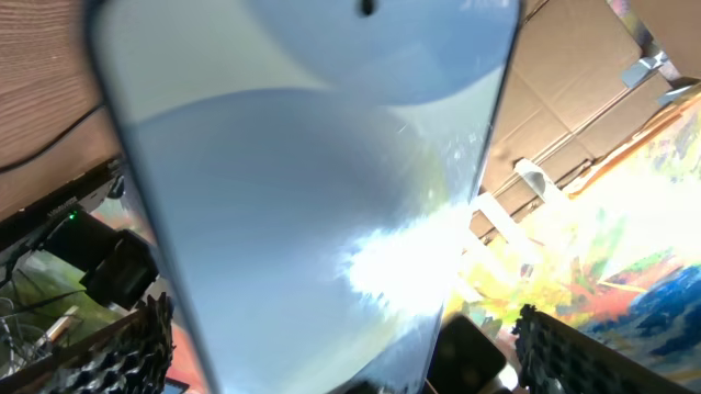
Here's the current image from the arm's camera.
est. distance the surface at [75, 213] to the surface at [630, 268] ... 1.537 meters
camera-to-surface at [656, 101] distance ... 0.889 meters
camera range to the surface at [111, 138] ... 0.484 meters
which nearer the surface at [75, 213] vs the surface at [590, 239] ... The surface at [75, 213]
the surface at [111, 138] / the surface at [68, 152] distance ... 0.083 meters
